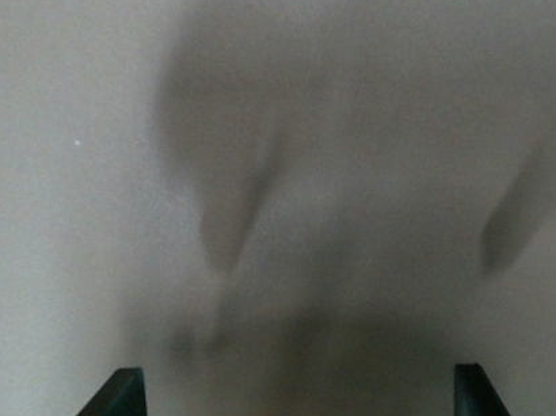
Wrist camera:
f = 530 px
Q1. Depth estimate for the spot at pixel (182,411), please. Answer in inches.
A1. 8.4in

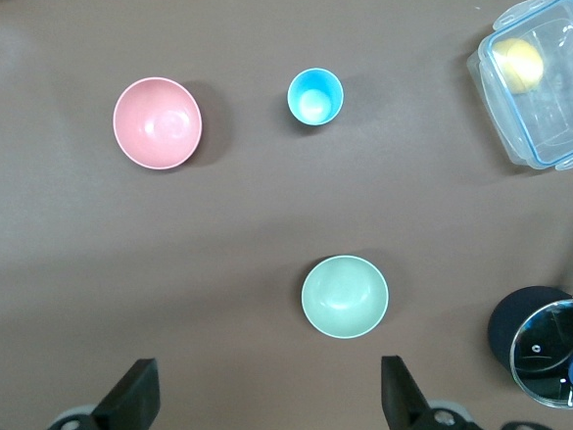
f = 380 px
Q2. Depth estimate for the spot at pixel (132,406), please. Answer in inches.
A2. 4.9in

